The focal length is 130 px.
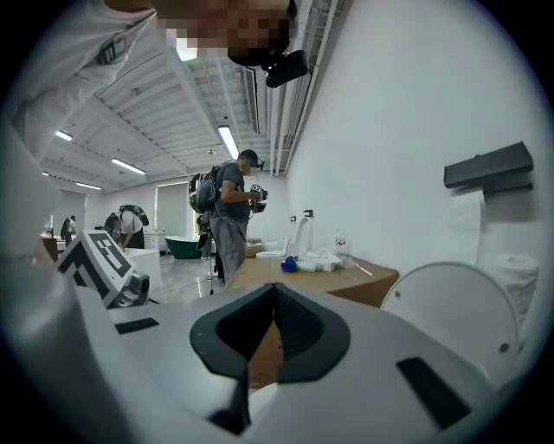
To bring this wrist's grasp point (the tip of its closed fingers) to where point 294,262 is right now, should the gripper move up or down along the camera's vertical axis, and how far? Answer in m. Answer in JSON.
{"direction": "down", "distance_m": 0.186}

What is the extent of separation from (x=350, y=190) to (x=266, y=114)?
67.61 inches

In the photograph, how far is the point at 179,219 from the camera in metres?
2.837

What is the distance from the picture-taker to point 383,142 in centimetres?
50.9

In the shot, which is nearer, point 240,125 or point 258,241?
point 240,125

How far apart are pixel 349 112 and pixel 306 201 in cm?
126.6

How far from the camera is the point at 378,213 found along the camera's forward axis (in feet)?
2.002

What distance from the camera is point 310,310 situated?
0.212 ft

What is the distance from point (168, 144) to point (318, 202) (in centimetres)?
311.2

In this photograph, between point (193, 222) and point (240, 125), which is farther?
point (193, 222)

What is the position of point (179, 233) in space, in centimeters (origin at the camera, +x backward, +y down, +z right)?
(-284.8, 34.1, -249.3)

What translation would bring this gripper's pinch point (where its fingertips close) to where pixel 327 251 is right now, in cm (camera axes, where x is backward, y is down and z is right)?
(-68.3, 14.7, 31.3)

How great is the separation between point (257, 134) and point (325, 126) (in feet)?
5.467

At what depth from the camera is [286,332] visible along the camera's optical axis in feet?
0.264

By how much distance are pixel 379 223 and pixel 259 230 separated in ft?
10.017

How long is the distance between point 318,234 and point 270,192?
7.704ft

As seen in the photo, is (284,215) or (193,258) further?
(284,215)

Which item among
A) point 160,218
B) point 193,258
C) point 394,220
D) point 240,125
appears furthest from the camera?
point 160,218

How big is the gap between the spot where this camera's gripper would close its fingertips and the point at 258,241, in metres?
3.278

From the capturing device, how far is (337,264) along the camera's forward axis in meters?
0.677

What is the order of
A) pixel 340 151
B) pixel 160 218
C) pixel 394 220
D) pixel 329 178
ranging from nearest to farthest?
pixel 394 220, pixel 340 151, pixel 329 178, pixel 160 218

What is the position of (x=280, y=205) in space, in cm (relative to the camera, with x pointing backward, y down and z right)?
(-346.8, -39.8, 5.2)

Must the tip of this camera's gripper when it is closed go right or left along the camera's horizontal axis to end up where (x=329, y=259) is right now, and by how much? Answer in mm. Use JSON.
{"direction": "right", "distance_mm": 291}

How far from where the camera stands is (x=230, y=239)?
3.222ft

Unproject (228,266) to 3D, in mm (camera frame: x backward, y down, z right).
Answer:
(-994, 376, -411)

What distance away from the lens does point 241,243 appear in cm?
103.9

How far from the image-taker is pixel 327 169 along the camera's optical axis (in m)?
1.163
